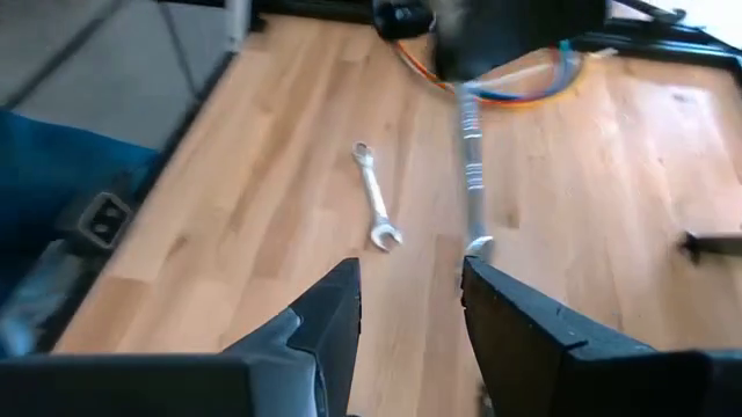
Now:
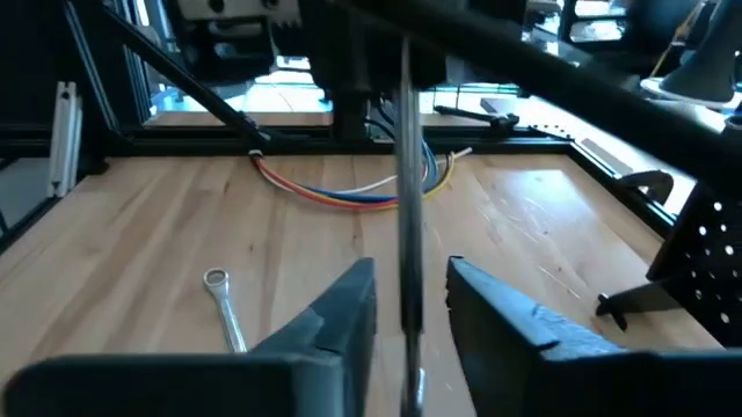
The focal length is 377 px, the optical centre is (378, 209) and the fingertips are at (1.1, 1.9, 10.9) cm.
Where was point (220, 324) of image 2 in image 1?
[364, 190]
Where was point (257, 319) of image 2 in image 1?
[392, 190]
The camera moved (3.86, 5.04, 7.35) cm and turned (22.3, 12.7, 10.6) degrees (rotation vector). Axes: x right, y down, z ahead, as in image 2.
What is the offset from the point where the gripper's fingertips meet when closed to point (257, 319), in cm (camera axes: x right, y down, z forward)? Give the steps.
Match in image 1: (392, 190)
Lens distortion: small
Without the rotation = (392, 190) rotated by (-22.3, -12.7, -10.6) degrees = (316, 348)
Disparity in x = 316 − 257 = 59 px
Pixels from centre = 316 − 378 = -62 px
Depth = (focal length × move right − pixels from centre × move ahead) ÷ disparity = (377 × 3.86 − (-62) × 7.35) ÷ 59 = (1455.22 − (-455.7)) ÷ 59 = 1910.92 ÷ 59 = 32.4 cm
Right of the camera = (x − centre x) × depth ÷ focal length = (257 − 378) × 32.4 ÷ 377 = -10.4 cm
Down from the camera = (y − centre y) × depth ÷ focal length = (319 − 209) × 32.4 ÷ 377 = 9.5 cm
From the fingertips = (right, down, depth) − fingertips = (-10.4, 9.5, 32.4) − (1.1, 1.9, 10.9) = (-11.5, 7.6, 21.5) cm
Would the fingertips close on that exact spot? no
